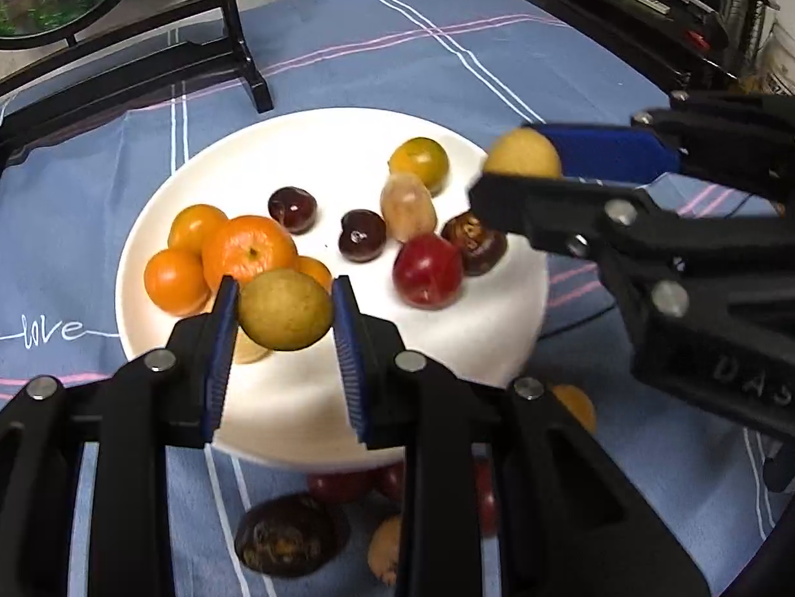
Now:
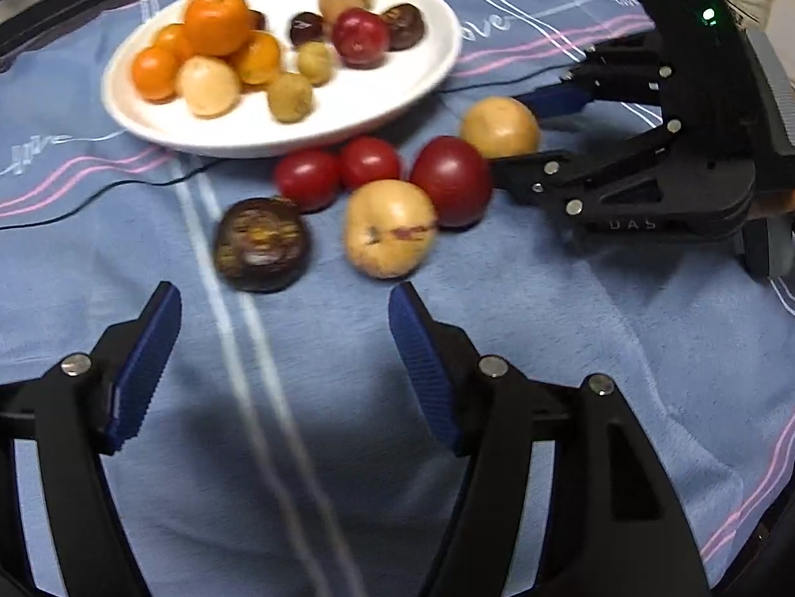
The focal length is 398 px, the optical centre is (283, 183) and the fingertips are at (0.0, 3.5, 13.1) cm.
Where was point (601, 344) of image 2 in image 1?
out of view
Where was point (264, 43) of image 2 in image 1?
[307, 286]
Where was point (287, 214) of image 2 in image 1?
[314, 528]
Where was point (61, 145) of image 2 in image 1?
[71, 341]
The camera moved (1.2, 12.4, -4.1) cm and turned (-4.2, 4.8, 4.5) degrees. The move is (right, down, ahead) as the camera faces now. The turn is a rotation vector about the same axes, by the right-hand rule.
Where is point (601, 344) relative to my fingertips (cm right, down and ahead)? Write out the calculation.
In image 1: out of view, so can't triangulate
Depth by eye: about 11.9 cm
Right of the camera: about 13.7 cm
Down from the camera: about 6.9 cm
Offset = (right, down, depth) - fingertips = (13.7, 6.9, 11.9) - (0.0, 3.5, 13.1) = (13.7, 3.4, -1.2) cm
Between the fingers? no
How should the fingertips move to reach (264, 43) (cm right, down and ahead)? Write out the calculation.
In image 1: (307, 286)
Lens distortion: small
With the camera's turn undone = (307, 286) rotated by (4.2, -4.8, -4.5) degrees = (280, 254)
Shift in y = 254 - 43 = 211 px
Pixels from centre = 254 - 183 = 71 px
Depth = (focal length * move down - pixels from centre * move ahead) / shift = (398 * 12.4 - 71 * (-4.1)) / 211 = (4935.2 - (-291.1)) / 211 = 5226.3 / 211 = 24.8 cm
Right of the camera: about -1.2 cm
Down from the camera: about -9.2 cm
Offset = (right, down, depth) - fingertips = (-1.2, -9.2, 24.8) - (0.0, 3.5, 13.1) = (-1.2, -12.7, 11.7) cm
Between the fingers? no
